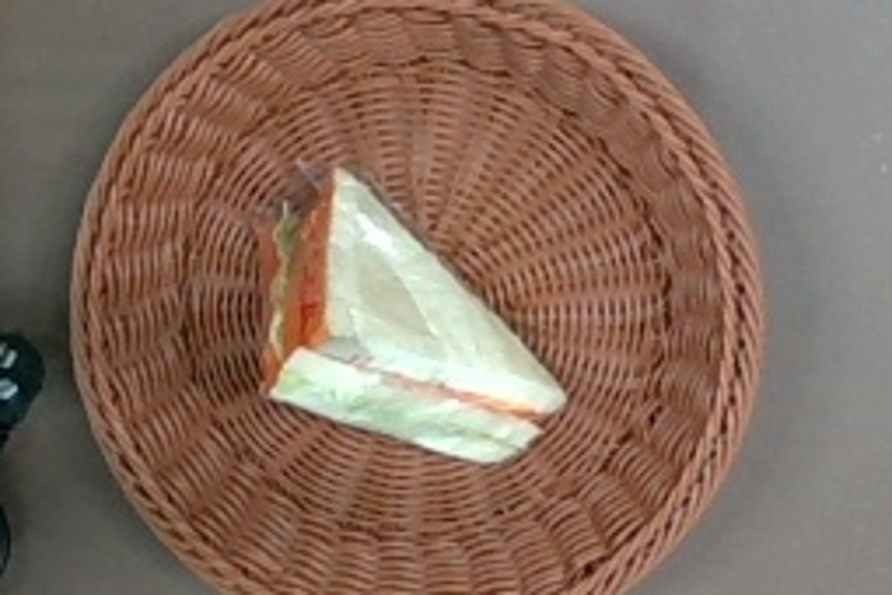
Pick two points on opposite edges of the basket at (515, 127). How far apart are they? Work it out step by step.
Real size ≈ 28.9 cm
Edges: (75, 311), (760, 311)
Size in the image = 760 - 75 = 685 px
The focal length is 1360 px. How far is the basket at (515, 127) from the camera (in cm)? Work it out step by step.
Depth = focal length × real size / size in the image = 1360 × 28.9 / 685 = 57.4 cm
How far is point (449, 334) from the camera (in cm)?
54.7
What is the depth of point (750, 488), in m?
0.63
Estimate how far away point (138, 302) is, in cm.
59.8
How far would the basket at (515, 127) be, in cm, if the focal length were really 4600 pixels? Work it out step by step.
Depth = focal length × real size / size in the image = 4600 × 28.9 / 685 = 194.1 cm
